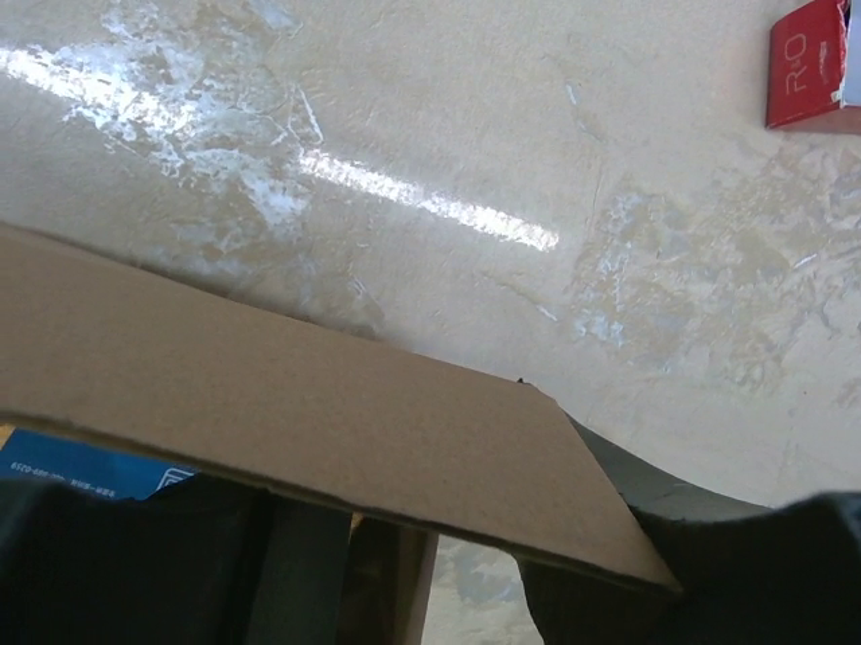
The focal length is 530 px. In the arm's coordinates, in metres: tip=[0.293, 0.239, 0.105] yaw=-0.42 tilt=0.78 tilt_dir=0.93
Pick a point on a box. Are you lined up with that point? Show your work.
Box: at (814, 77)
Going straight down, the gripper lands at: (395, 346)
Gap right in the image ≈ 0.181 m
Gap up in the image ≈ 0.118 m
Image right, in the arm's axes = (cos(yaw), sin(yaw)) = (cos(-0.42), sin(-0.42)) = (0.913, -0.408)
Image up, in the arm's axes = (-sin(yaw), cos(yaw)) = (0.408, 0.913)
Move = gap right × image right + gap up × image up = 0.181 × (0.913, -0.408) + 0.118 × (0.408, 0.913) = (0.213, 0.034) m
Target = tip + move = (0.293, 0.239) + (0.213, 0.034) = (0.506, 0.273) m
Distance to move = √(0.213² + 0.034²) = 0.216 m
Lined up (within 0.02 m)? 0.216 ≥ 0.02, so no
